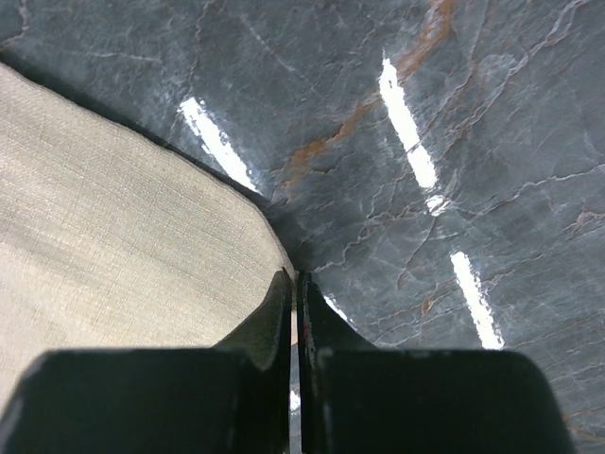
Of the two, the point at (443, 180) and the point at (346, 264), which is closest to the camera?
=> point at (443, 180)
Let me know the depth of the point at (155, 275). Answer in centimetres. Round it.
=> 16
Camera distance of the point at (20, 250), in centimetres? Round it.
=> 16
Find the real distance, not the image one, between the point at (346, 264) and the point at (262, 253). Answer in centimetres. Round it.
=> 4
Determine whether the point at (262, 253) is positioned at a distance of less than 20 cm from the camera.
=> yes
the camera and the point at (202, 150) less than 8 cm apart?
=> no
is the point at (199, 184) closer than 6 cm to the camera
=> no
